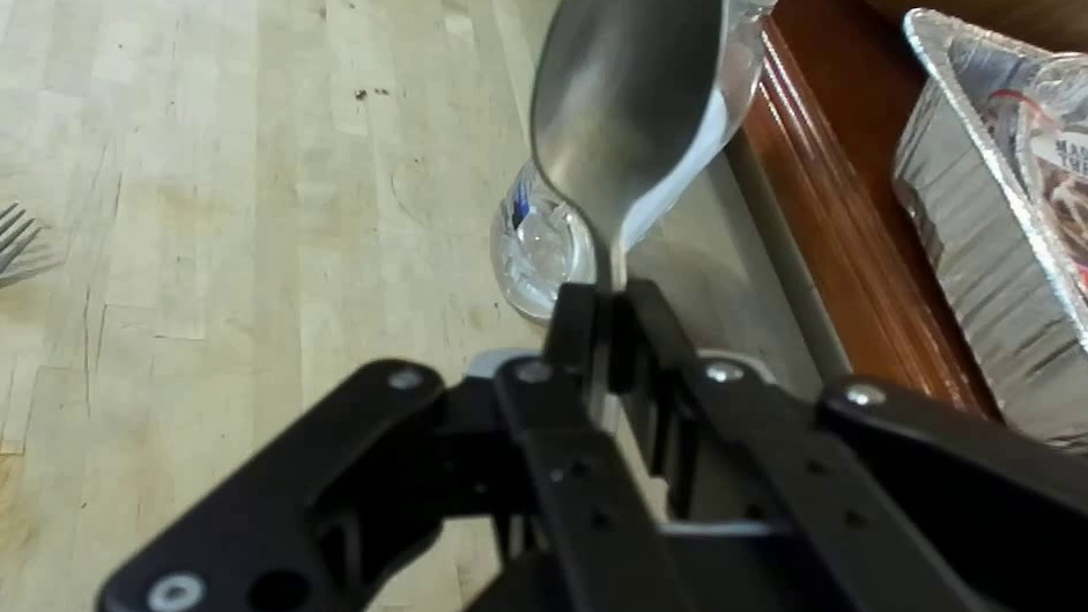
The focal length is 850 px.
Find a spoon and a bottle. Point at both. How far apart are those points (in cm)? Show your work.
Spoon: at (626, 67), depth ~ 15.9 cm
Bottle: at (539, 231), depth ~ 47.0 cm
Difference in the image plane ~ 3.2 cm
Depth difference = 47.0 - 15.9 = 31.1 cm
Total distance = sqrt(difference in the image plane**2 + depth difference**2) = sqrt(3.2**2 + 31.1**2) = 31.3 cm
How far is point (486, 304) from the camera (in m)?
0.48
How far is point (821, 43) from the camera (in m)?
0.48
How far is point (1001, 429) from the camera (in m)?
0.11
